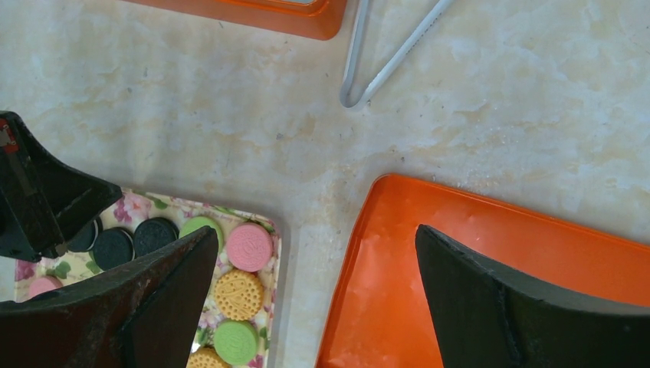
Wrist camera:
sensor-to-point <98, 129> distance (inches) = 13.4
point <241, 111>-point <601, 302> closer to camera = point <601, 302>
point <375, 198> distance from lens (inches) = 11.2
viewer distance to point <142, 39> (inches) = 12.7
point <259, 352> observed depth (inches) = 12.5
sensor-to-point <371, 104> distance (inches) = 11.2
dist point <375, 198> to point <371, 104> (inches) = 3.2
